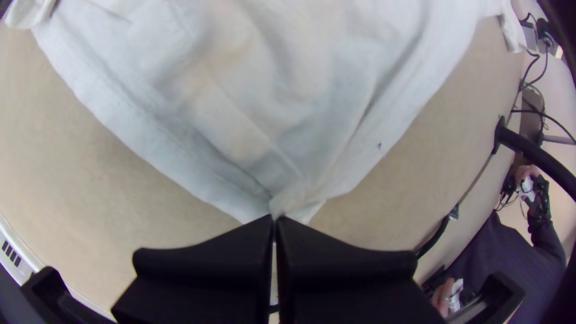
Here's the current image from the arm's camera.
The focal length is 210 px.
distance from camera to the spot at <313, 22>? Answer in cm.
approximately 8.3 cm

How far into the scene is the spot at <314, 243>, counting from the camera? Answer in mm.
approximately 61 mm

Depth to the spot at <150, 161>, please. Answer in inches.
approximately 3.8 in

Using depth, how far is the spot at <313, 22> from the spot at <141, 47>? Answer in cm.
approximately 8.3 cm

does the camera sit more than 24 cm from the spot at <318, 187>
no

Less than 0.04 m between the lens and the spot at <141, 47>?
no

